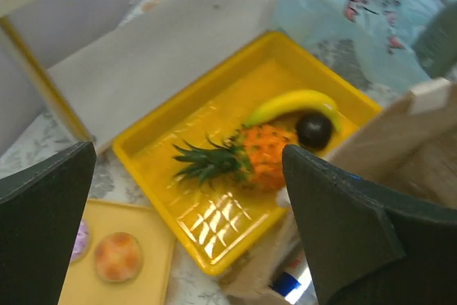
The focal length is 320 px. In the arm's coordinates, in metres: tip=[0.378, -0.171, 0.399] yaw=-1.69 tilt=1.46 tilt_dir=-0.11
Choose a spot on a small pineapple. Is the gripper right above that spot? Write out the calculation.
Small pineapple: pixel (250, 156)
Where the gripper would land: (205, 260)
Gap right in the image ≈ 0.064 m
Gap up in the image ≈ 0.127 m
Image right, in the arm's axes = (cos(yaw), sin(yaw)) = (cos(-1.69), sin(-1.69)) = (-0.119, -0.993)
Image up, in the arm's axes = (-sin(yaw), cos(yaw)) = (0.993, -0.119)
Move = gap right × image right + gap up × image up = 0.064 × (-0.119, -0.993) + 0.127 × (0.993, -0.119) = (0.118, -0.079) m
New position = tip + move = (0.378, -0.171) + (0.118, -0.079) = (0.496, -0.250) m
Length of the move = √(0.118² + (-0.079)²) = 0.142 m
Lined up (within 0.02 m)? 0.142 ≥ 0.02, so no
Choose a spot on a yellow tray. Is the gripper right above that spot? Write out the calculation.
Yellow tray: pixel (106, 217)
Where the gripper would land: (205, 260)
Gap right in the image ≈ -0.155 m
Gap up in the image ≈ 0.069 m
Image right, in the arm's axes = (cos(yaw), sin(yaw)) = (cos(-1.69), sin(-1.69)) = (-0.119, -0.993)
Image up, in the arm's axes = (-sin(yaw), cos(yaw)) = (0.993, -0.119)
Move = gap right × image right + gap up × image up = -0.155 × (-0.119, -0.993) + 0.069 × (0.993, -0.119) = (0.087, 0.146) m
New position = tip + move = (0.378, -0.171) + (0.087, 0.146) = (0.465, -0.025) m
Length of the move = √(0.087² + 0.146²) = 0.170 m
Lined up (within 0.02 m)? 0.170 ≥ 0.02, so no
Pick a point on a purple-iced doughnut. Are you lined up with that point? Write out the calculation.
Purple-iced doughnut: pixel (84, 236)
Where the gripper would land: (205, 260)
Gap right in the image ≈ -0.175 m
Gap up in the image ≈ 0.035 m
Image right, in the arm's axes = (cos(yaw), sin(yaw)) = (cos(-1.69), sin(-1.69)) = (-0.119, -0.993)
Image up, in the arm's axes = (-sin(yaw), cos(yaw)) = (0.993, -0.119)
Move = gap right × image right + gap up × image up = -0.175 × (-0.119, -0.993) + 0.035 × (0.993, -0.119) = (0.056, 0.170) m
New position = tip + move = (0.378, -0.171) + (0.056, 0.170) = (0.434, -0.001) m
Length of the move = √(0.056² + 0.170²) = 0.179 m
Lined up (within 0.02 m)? 0.179 ≥ 0.02, so no
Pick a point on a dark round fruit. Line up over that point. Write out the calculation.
Dark round fruit: pixel (314, 127)
Where the gripper would land: (205, 260)
Gap right in the image ≈ 0.173 m
Gap up in the image ≈ 0.190 m
Image right, in the arm's axes = (cos(yaw), sin(yaw)) = (cos(-1.69), sin(-1.69)) = (-0.119, -0.993)
Image up, in the arm's axes = (-sin(yaw), cos(yaw)) = (0.993, -0.119)
Move = gap right × image right + gap up × image up = 0.173 × (-0.119, -0.993) + 0.190 × (0.993, -0.119) = (0.168, -0.194) m
New position = tip + move = (0.378, -0.171) + (0.168, -0.194) = (0.546, -0.365) m
Length of the move = √(0.168² + (-0.194)²) = 0.257 m
Lined up to begin with (within 0.02 m)? 0.257 ≥ 0.02, so no
